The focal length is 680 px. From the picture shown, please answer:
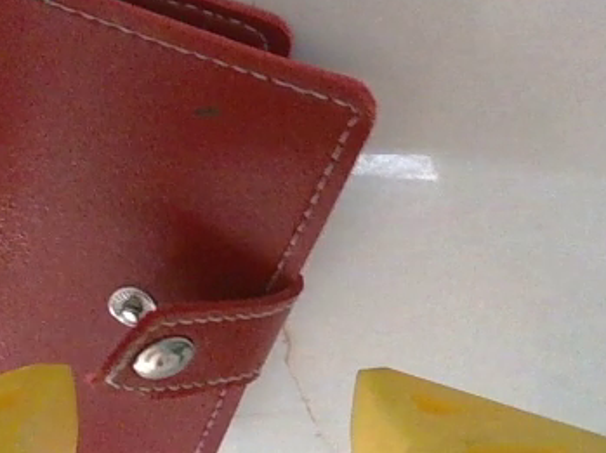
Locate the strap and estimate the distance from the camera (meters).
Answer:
(204, 337), 0.112 meters

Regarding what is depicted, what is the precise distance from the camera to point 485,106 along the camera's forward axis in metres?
0.12

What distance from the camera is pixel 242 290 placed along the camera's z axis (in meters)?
0.12

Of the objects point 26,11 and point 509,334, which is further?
point 509,334

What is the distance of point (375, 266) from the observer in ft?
0.45

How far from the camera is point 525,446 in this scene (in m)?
0.08

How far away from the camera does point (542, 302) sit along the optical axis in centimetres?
14.1

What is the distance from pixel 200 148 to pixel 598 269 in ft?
0.26

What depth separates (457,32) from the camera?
112 millimetres

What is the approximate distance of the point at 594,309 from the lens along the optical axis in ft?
0.46

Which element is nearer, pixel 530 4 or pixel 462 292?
pixel 530 4

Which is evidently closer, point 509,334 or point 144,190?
point 144,190

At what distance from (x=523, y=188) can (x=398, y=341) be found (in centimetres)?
4.2

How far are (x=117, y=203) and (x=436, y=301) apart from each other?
68 mm

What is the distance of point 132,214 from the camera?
4.31 inches

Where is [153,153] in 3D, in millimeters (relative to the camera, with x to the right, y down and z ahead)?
(-23, -11, 104)

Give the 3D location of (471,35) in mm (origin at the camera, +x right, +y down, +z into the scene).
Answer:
(27, -31, 112)
